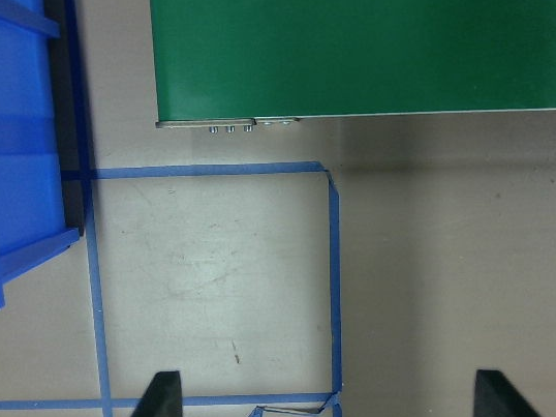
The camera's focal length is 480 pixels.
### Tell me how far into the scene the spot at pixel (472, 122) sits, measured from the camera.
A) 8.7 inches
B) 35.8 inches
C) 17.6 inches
C

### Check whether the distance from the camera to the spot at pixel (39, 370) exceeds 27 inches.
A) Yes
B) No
B

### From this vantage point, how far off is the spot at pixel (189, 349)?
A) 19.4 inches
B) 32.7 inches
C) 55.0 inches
A

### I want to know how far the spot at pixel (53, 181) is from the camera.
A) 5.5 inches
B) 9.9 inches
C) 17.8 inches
C

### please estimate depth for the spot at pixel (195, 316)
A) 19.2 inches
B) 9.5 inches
A

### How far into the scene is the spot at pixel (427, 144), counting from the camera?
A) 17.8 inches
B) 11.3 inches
A

